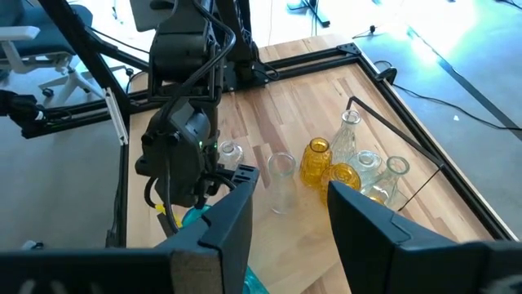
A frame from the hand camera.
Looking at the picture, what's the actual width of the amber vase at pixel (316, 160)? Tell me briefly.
I'd say 51 millimetres.

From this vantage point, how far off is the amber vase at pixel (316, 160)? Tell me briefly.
The camera is 498 millimetres from the amber vase at pixel (316, 160).

